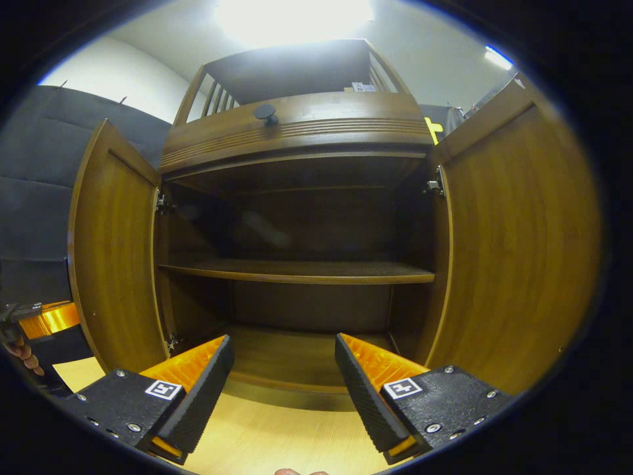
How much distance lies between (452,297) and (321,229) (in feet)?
1.703

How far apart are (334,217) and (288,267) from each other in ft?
1.069

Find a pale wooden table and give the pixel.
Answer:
[270, 443]

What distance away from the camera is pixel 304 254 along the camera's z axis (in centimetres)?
72.4

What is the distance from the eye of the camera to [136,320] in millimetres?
279

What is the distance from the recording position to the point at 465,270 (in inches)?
8.98

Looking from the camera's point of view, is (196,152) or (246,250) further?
(246,250)

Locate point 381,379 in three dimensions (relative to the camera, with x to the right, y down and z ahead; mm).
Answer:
(37, 82, 82)

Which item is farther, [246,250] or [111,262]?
[246,250]

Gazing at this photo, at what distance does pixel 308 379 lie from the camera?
1.276 ft

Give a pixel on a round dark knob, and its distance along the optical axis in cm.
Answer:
(265,112), 32.0 cm

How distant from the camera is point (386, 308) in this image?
692mm

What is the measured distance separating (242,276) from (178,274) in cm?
23.7

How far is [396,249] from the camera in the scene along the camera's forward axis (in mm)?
654

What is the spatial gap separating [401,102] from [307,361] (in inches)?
28.61

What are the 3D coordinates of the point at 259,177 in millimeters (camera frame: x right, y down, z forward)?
(-136, -170, 487)

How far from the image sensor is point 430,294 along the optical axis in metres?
0.325

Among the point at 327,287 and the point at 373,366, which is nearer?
the point at 373,366

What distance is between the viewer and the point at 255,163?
14.45 inches
